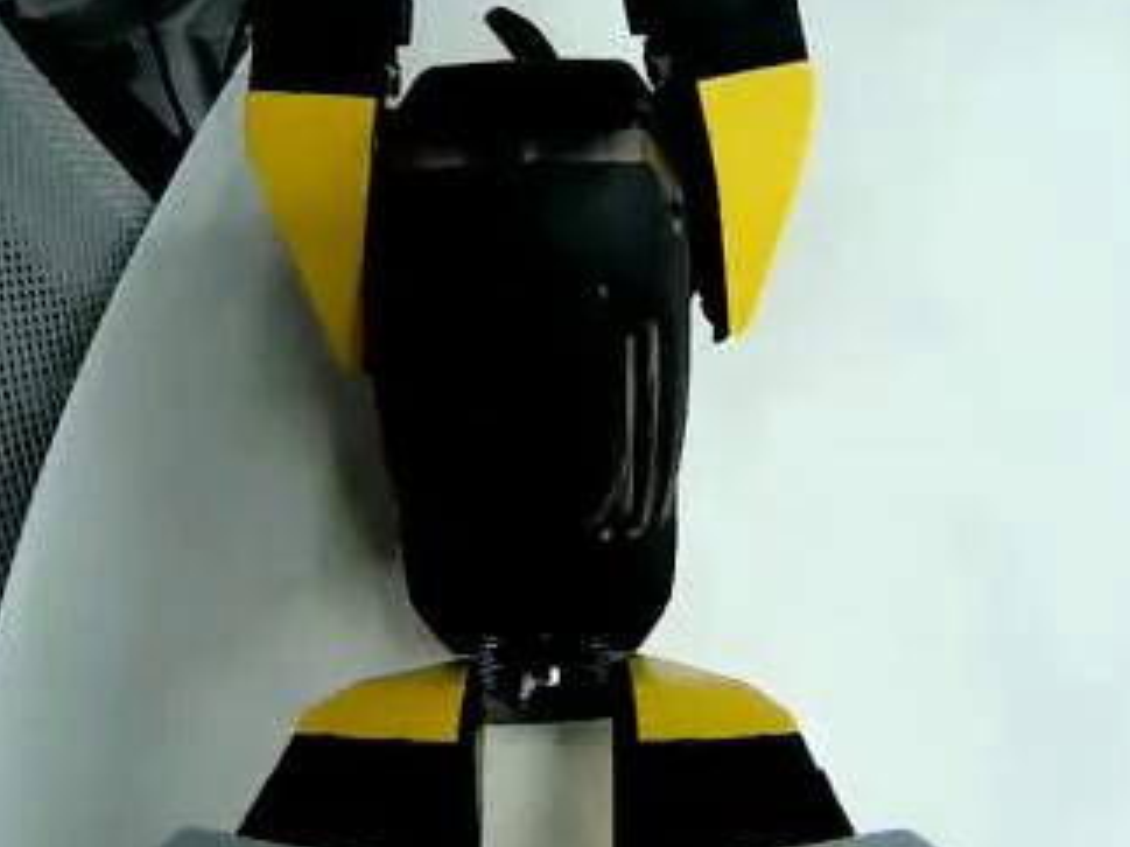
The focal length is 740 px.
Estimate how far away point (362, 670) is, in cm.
12.7
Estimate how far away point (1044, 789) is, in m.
0.095
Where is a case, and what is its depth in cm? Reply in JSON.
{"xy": [533, 337], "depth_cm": 9.1}
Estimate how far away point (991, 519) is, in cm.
13.8
